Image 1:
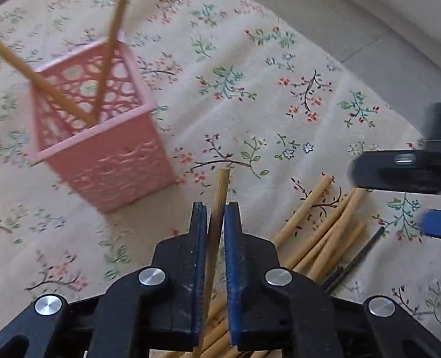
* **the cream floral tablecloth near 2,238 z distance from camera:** 24.5 cm
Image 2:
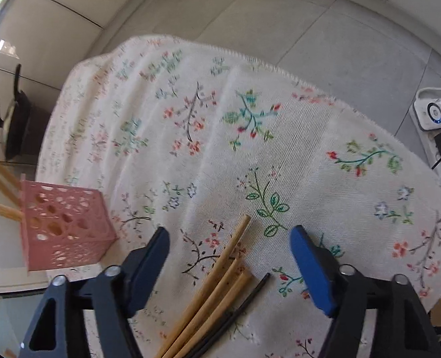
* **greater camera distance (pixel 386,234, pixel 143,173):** pixel 143,173
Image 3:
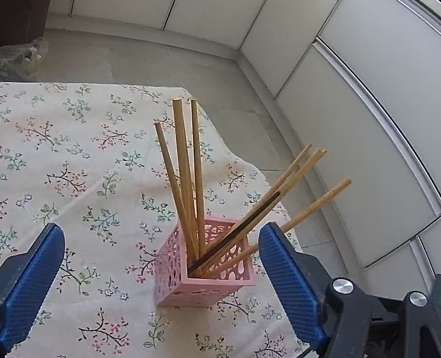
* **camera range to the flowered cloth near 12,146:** 32.7 cm
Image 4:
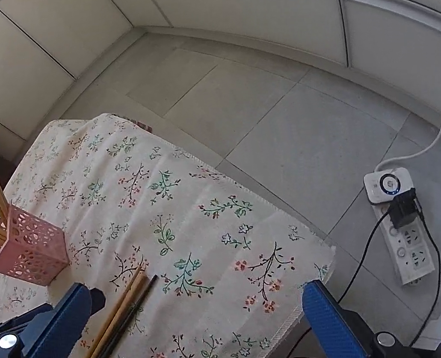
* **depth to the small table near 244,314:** 19.9 cm
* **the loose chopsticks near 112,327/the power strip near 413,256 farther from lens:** the power strip
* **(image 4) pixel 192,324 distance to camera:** 21.2 cm
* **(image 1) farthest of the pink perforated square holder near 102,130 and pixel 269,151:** pixel 269,151
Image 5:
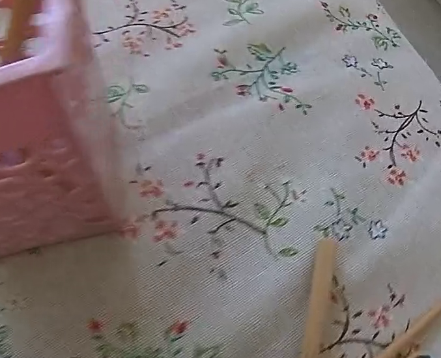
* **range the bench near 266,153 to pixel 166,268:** 6.9 cm
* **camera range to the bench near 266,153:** 18.4 cm
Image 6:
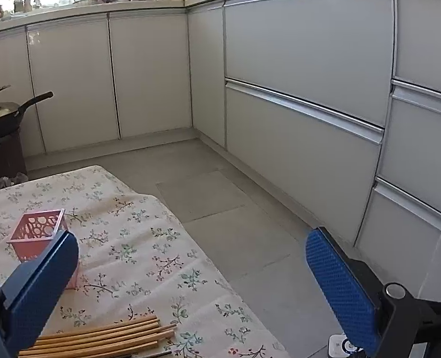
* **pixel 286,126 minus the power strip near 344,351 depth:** 37.7 cm
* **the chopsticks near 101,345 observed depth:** 28.5 cm
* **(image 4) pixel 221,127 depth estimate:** 68.6 cm
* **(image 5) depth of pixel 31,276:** 15.4 cm
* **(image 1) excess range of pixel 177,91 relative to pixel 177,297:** 22.0 cm
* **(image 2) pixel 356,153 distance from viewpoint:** 10.1 cm
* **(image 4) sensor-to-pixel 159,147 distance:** 34.4 cm
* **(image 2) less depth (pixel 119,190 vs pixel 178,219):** pixel 178,219
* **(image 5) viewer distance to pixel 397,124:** 20.0 cm
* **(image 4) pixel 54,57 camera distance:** 97.9 cm
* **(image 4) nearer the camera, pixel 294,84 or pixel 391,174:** pixel 391,174
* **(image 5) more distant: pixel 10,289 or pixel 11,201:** pixel 10,289
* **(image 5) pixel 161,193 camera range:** 17.3 cm
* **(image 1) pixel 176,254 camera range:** 9.6 cm
